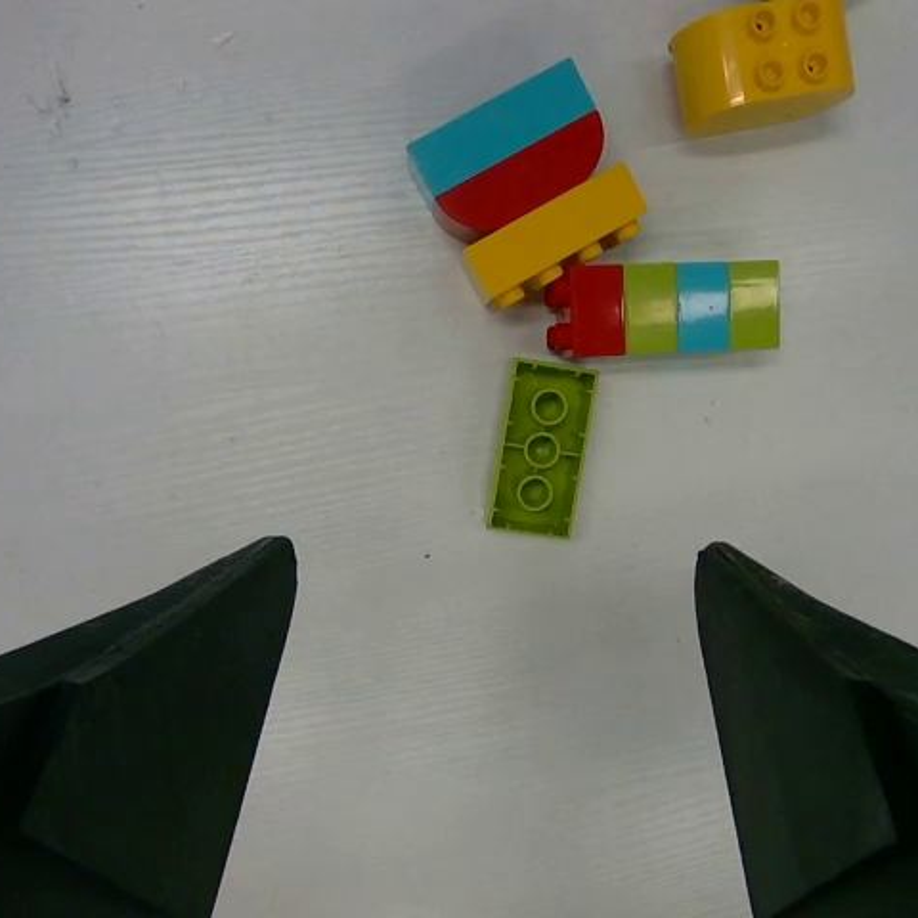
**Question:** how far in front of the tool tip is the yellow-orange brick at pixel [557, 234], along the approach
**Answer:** 141 mm ahead.

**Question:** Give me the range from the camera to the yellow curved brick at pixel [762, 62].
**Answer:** It's roughly 246 mm from the lens.

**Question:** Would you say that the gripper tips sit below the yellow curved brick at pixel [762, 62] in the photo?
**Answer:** Yes.

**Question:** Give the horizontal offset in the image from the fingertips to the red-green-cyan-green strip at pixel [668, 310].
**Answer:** Best guess: 58 mm to the right.

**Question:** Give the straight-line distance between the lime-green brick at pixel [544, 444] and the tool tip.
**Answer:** About 134 mm straight-line.

